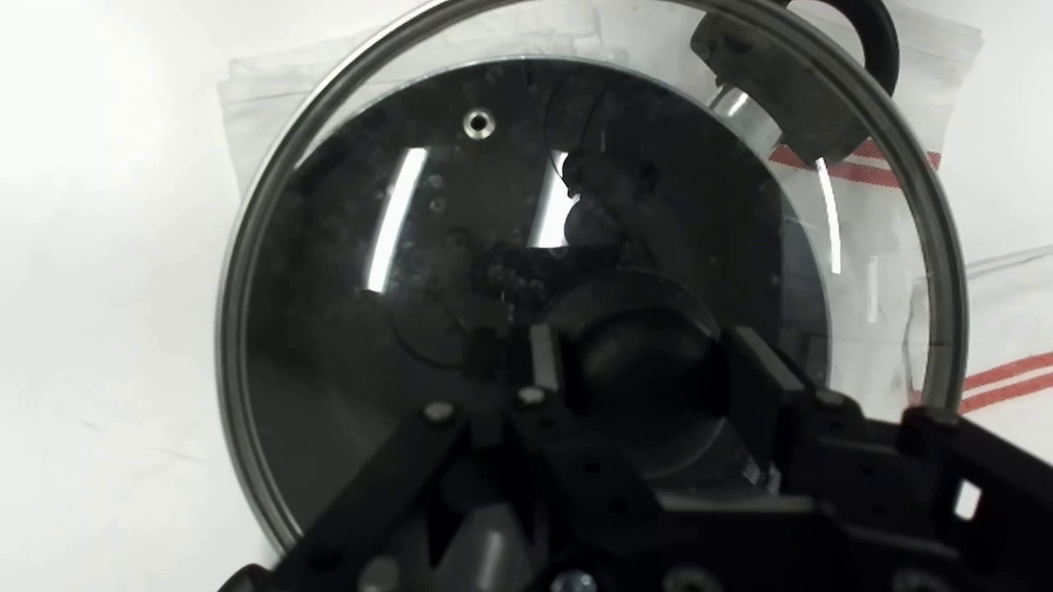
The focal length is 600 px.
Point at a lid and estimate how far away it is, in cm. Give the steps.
Pixel: (521, 179)
Opposite edges: (221, 304), (924, 156)
Size in pixels = √((924 - 221)² + (304 - 156)²) = 718 px
Actual size ≈ 24.9 cm
Depth = focal length · actual size / size in pixels = 600 · 24.9 / 718 = 20.8 cm
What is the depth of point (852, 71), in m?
0.210
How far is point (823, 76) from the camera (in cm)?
21.3
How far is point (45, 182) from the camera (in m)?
0.316
